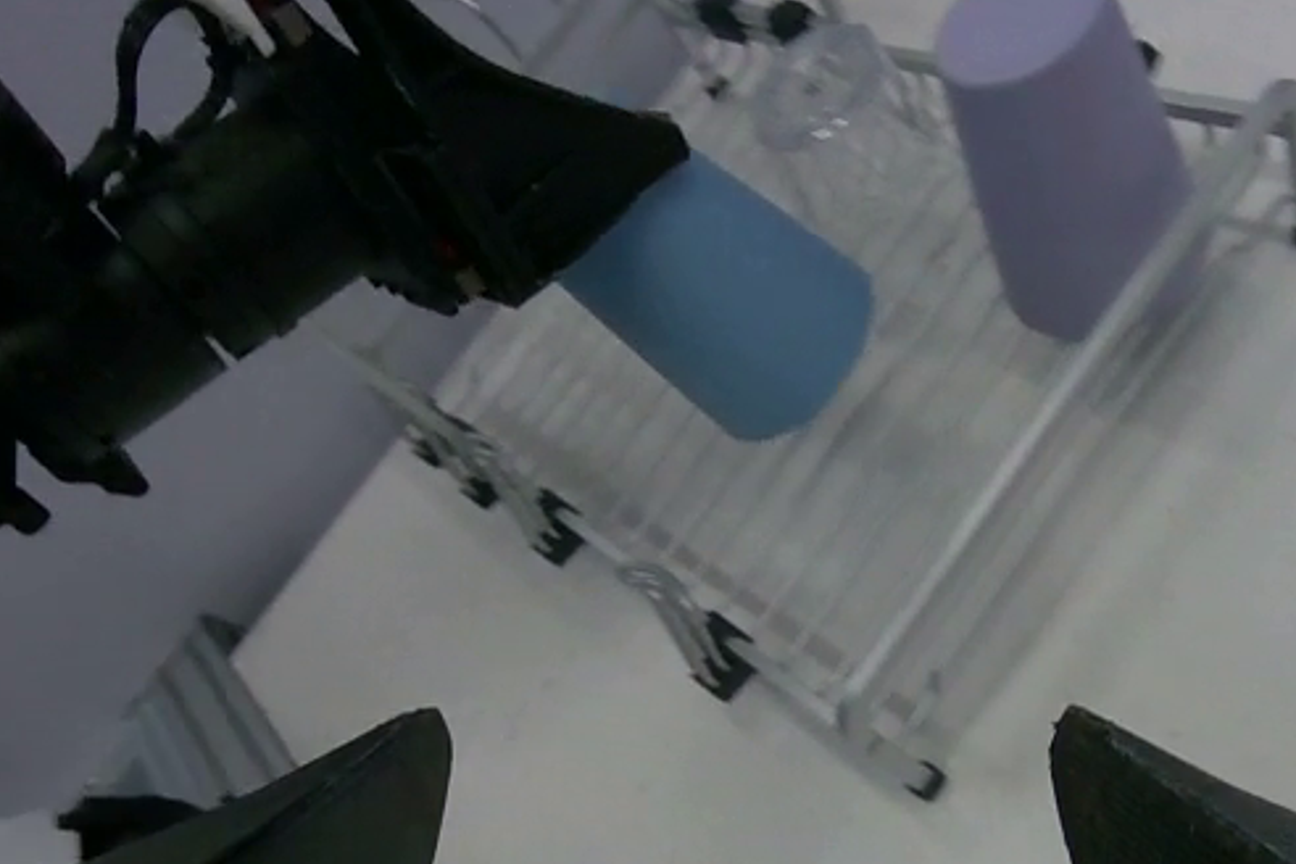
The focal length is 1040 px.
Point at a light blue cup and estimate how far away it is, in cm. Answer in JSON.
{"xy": [736, 301], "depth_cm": 35.9}
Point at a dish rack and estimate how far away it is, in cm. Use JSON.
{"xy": [828, 565], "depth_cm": 51.0}
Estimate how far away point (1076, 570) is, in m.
0.446
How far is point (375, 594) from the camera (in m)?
0.676
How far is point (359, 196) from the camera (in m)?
0.285
